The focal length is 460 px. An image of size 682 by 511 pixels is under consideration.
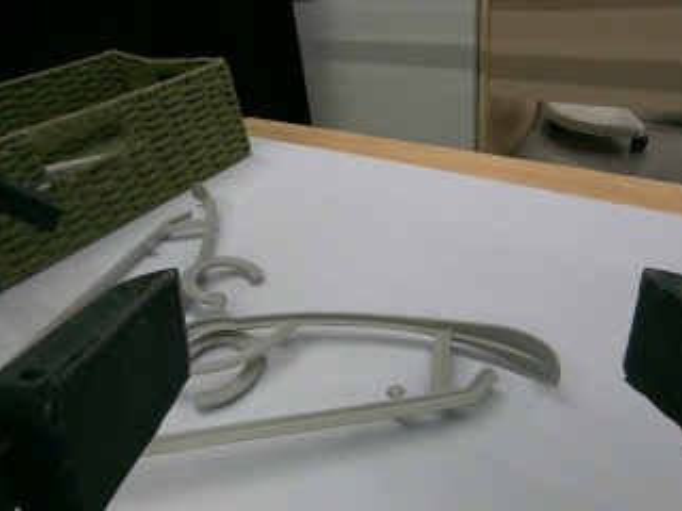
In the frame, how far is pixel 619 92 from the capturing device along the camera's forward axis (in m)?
1.261

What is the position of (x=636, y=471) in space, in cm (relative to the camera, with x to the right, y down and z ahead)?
(14.2, 10.4, 21.5)

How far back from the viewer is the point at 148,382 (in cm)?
7.7

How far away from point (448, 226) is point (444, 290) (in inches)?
3.39

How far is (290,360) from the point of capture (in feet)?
1.010

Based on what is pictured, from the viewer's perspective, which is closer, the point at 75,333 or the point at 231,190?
the point at 75,333

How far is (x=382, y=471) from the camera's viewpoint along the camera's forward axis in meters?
0.236

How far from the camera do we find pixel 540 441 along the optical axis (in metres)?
0.235

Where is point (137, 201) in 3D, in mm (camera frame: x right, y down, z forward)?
(-215, -58, 502)

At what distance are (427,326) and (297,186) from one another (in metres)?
0.271

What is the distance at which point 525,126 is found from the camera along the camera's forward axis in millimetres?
1862

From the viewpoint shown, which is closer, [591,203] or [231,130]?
[591,203]

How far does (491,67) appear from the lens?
1437 mm

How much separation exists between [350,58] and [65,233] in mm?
1377

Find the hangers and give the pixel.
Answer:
(339, 360)

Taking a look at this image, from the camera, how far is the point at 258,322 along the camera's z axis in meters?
0.325

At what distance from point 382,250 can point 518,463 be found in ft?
0.670

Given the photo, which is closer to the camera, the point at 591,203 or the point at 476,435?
the point at 476,435
